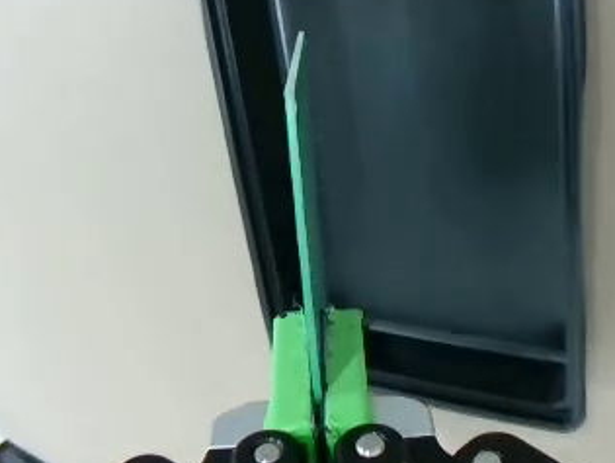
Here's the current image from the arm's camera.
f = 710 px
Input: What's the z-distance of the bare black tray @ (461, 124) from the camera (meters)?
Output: About 0.245 meters.
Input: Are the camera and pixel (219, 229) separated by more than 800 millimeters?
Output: No.
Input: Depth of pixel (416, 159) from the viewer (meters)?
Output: About 0.262 meters.
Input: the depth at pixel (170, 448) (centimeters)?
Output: About 46.3 centimeters.
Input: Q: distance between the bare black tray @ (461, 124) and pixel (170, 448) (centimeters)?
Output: About 32.3 centimeters.
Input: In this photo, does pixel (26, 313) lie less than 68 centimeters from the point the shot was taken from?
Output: Yes.
